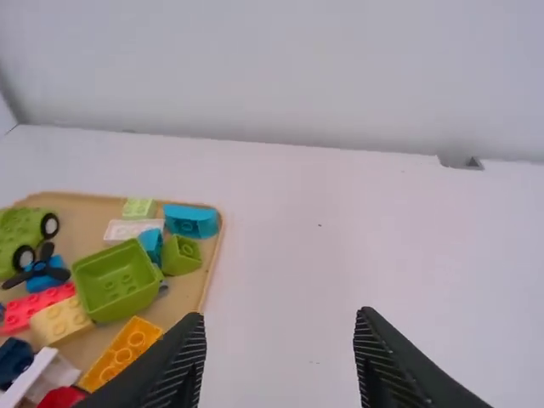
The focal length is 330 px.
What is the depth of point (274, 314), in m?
0.33
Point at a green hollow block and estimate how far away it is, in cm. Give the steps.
Pixel: (117, 281)
Edges: (106, 249), (133, 315)
Size in the image = sqrt((133 - 106)^2 + (315 - 249)^2) = 71 px
Actual size: about 7.0 cm
Depth = focal length * actual size / size in the image = 330 * 7.0 / 71 = 32.5 cm
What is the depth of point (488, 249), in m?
0.40
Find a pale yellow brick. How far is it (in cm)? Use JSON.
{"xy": [62, 321], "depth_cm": 29.1}
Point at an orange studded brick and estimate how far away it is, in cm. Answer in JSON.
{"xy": [128, 348], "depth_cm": 27.8}
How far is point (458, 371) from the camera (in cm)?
29.6
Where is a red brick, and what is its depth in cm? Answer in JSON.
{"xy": [38, 307], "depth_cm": 31.1}
